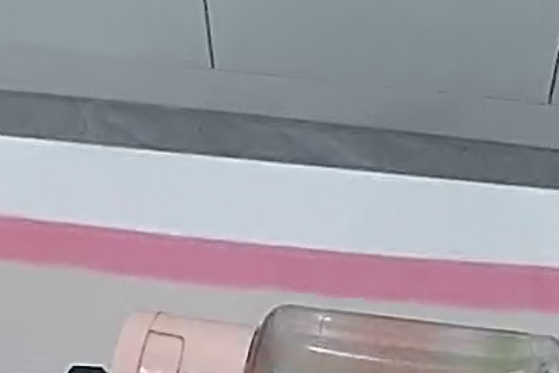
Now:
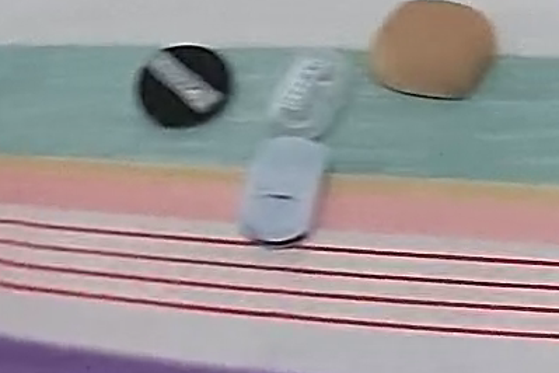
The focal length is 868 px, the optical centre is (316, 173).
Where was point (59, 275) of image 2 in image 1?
out of view
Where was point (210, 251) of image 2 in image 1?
out of view
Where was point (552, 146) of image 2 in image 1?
out of view
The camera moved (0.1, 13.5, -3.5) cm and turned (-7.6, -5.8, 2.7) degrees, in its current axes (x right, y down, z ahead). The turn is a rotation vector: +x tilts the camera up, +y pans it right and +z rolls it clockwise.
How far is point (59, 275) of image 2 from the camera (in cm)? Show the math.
Match in image 1: out of view, so can't triangulate
Depth by eye ≈ 41.5 cm
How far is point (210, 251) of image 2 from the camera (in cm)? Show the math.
Match in image 1: out of view, so can't triangulate
Depth by eye ≈ 41.2 cm
